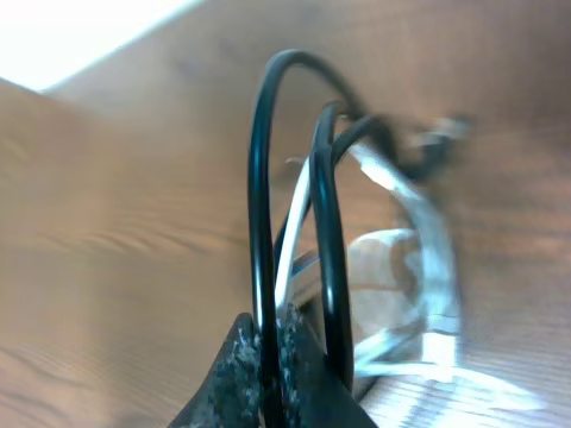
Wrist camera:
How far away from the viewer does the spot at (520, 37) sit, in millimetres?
280 mm.
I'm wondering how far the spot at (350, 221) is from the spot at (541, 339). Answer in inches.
5.9 in.
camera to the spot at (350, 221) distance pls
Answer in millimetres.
328 mm.
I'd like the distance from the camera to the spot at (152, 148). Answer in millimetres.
512 mm.
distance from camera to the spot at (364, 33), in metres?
0.355 m.
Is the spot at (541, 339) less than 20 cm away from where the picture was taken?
No.
